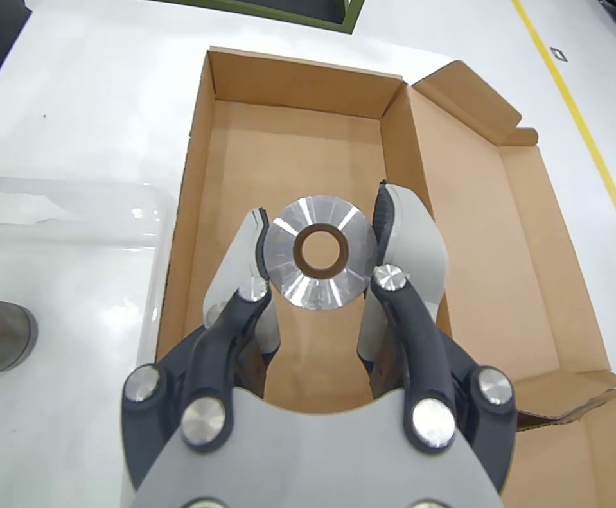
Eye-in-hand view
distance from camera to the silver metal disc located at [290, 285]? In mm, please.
114 mm.
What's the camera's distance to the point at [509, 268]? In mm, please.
325 mm.
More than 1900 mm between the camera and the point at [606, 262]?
No.
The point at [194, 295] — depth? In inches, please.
11.3 in.
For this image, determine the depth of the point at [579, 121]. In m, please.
1.426 m.
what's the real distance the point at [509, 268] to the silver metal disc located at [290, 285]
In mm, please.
312 mm.
